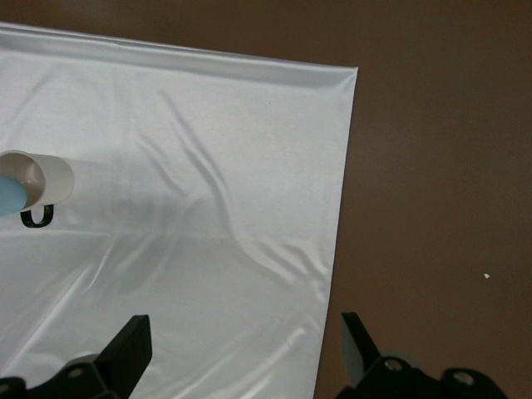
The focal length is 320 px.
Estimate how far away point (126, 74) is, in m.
0.566
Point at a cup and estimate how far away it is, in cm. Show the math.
Position in the image: (45, 176)
Edge pixels: (36, 154), (36, 227)
Apparent size = 227 - 154 = 73 px
Real size ≈ 12.3 cm
Depth = focal length · real size / apparent size = 320 · 12.3 / 73 = 53.9 cm
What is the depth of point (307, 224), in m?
0.597
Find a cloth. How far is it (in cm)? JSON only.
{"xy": [196, 224], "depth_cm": 59.2}
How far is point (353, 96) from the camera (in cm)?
58.0
